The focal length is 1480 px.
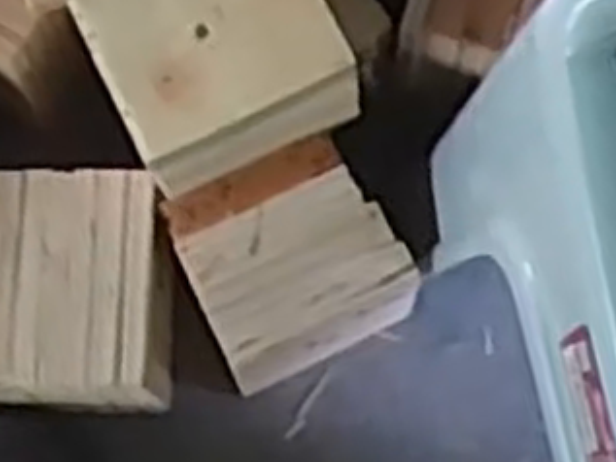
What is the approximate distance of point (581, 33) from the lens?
0.44 meters

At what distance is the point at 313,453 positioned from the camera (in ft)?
2.32

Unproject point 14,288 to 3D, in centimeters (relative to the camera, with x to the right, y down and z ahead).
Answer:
(-12.6, 2.4, 64.3)

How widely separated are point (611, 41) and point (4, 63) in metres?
0.34

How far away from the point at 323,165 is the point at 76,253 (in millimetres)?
115

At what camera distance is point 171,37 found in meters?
0.59

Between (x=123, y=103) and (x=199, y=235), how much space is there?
0.250 ft

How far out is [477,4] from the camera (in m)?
0.66

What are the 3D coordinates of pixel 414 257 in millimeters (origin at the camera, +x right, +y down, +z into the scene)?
(46, 11, 640)

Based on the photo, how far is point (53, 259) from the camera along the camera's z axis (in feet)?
2.12

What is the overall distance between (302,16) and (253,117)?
0.05 meters

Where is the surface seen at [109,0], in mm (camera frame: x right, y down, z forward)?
(-81, -94, 603)

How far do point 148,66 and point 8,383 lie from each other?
0.495 feet

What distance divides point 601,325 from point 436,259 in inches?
8.69

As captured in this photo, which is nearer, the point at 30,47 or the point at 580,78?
the point at 580,78

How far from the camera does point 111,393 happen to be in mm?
635

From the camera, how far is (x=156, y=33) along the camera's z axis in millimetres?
594

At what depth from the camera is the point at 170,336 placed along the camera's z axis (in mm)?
714

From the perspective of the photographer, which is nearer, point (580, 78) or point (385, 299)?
point (580, 78)

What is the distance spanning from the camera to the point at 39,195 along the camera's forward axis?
65.5cm
